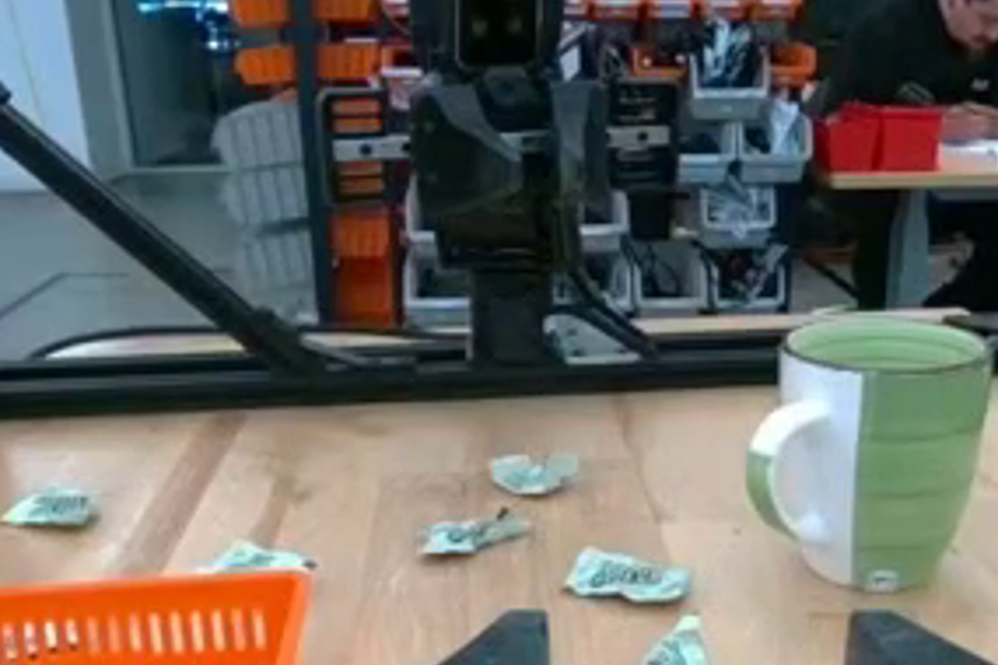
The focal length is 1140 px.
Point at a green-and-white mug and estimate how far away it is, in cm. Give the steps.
Pixel: (870, 439)
Edge pixels: (833, 577), (897, 319)
Apparent size = sqrt((897 - 833)^2 + (577 - 319)^2) = 266 px
True size ≈ 11.6 cm
Distance from the camera = focal length * true size / apparent size = 1140 * 11.6 / 266 = 49.7 cm
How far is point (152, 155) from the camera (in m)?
5.040
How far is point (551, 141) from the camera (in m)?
0.560
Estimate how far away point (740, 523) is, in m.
0.563
